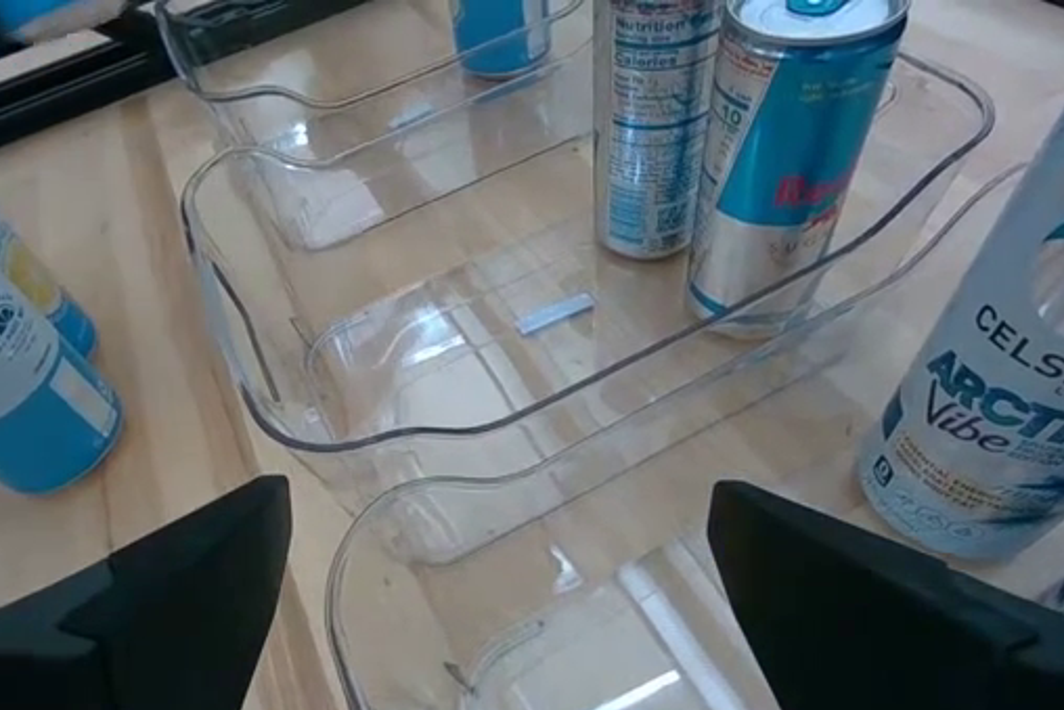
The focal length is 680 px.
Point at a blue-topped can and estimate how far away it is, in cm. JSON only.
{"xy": [805, 49], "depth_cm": 20.1}
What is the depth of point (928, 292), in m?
0.301
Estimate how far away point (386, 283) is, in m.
0.370
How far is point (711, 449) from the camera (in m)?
0.274
